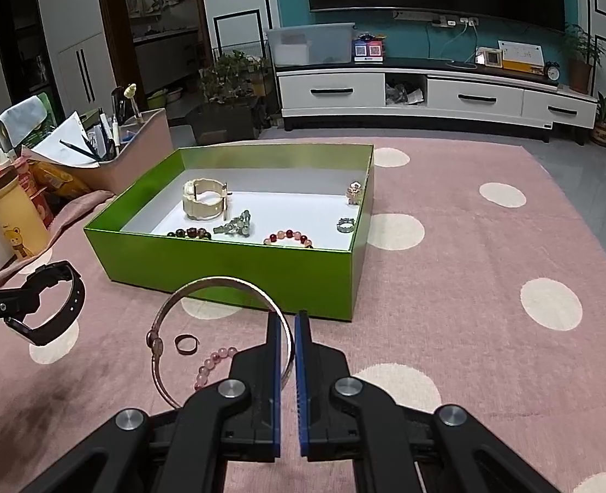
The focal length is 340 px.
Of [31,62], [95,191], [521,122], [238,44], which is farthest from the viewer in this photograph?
[31,62]

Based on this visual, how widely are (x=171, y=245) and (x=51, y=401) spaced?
19.0cm

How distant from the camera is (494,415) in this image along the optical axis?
0.617 feet

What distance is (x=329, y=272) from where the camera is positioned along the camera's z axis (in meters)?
0.244

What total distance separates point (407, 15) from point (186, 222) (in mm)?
1980

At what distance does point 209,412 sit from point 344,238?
0.305 meters

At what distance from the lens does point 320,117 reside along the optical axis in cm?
187.1

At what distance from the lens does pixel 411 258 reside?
12.94 inches

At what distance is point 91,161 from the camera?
1.593ft

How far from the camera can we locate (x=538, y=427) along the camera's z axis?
170mm

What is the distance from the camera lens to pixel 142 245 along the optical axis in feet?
0.930

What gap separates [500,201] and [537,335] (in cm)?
22.0

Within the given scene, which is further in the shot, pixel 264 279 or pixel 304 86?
pixel 304 86

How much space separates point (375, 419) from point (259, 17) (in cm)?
227.1

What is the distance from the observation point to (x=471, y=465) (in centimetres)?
5.2

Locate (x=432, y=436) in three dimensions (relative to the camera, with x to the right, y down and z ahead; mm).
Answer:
(31, 46, 67)

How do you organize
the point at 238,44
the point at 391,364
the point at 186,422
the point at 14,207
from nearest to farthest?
the point at 186,422 → the point at 391,364 → the point at 14,207 → the point at 238,44

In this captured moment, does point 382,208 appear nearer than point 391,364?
No

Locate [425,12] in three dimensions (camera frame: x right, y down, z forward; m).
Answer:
(0.756, -1.396, 1.573)

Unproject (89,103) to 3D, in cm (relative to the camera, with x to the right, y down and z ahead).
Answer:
(-188.9, -125.9, 234.5)

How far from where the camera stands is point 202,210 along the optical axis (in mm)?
410

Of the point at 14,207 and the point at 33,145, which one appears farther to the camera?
the point at 33,145

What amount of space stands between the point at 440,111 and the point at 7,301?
6.477ft
